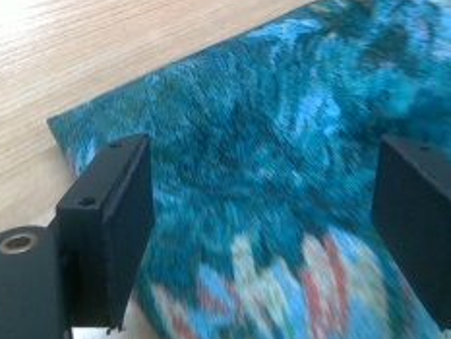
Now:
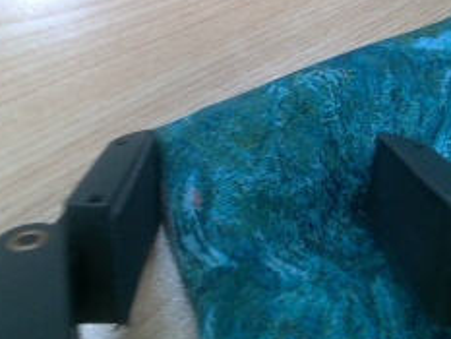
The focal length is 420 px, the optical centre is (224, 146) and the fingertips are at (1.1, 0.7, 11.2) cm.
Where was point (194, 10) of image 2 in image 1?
[122, 10]
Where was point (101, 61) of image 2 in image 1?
[50, 46]
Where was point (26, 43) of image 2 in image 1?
out of view
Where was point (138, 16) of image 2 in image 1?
[79, 14]
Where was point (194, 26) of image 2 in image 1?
[122, 21]
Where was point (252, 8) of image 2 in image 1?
[167, 8]
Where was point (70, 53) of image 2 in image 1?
[26, 41]
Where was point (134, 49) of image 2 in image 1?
[76, 38]
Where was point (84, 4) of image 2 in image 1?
[35, 5]
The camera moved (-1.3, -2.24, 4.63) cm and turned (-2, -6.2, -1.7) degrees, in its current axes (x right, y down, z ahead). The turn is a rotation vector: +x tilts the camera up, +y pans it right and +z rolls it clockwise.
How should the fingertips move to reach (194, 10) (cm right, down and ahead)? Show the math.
Same point in image 1: (122, 10)
Lens distortion: small
Corrected for the turn = (122, 10) rotated by (2, 6.2, 1.7) degrees = (172, -6)
Parallax in x = 172 − 194 = -22 px
Pixels from centre = 172 − 224 = -52 px
Depth = (focal length × move right − pixels from centre × move ahead) ÷ parallax = (420 × (-1.3) − (-52) × 4.63) ÷ (-22) = (-546 − (-240.76)) ÷ (-22) = -305.24 ÷ (-22) = 13.9 cm
Right of the camera = (x − centre x) × depth ÷ focal length = (194 − 224) × 13.9 ÷ 420 = -1.0 cm
Down from the camera = (y − centre y) × depth ÷ focal length = (10 − 146) × 13.9 ÷ 420 = -4.5 cm
From the fingertips = (right, down, depth) − fingertips = (-1.0, -4.5, 13.9) − (1.1, 0.7, 11.2) = (-2.1, -5.2, 2.7) cm
Between the fingers? no
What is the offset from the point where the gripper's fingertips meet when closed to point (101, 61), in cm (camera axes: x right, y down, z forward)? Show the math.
Same point in image 1: (50, 46)
Lens distortion: small
Corrected for the turn = (50, 46) rotated by (2, 6.2, 1.7) degrees = (103, 30)
Parallax in y = 30 − 61 = -31 px
Pixels from centre = 30 − 146 = -116 px
Depth = (focal length × move down − pixels from centre × move ahead) ÷ parallax = (420 × (-2.24) − (-116) × 4.63) ÷ (-31) = (-940.8 − (-537.08)) ÷ (-31) = -403.72 ÷ (-31) = 13.0 cm
Right of the camera = (x − centre x) × depth ÷ focal length = (101 − 224) × 13.0 ÷ 420 = -3.8 cm
Down from the camera = (y − centre y) × depth ÷ focal length = (61 − 146) × 13.0 ÷ 420 = -2.6 cm
From the fingertips = (right, down, depth) − fingertips = (-3.8, -2.6, 13.0) − (1.1, 0.7, 11.2) = (-4.9, -3.3, 1.8) cm
Between the fingers? no
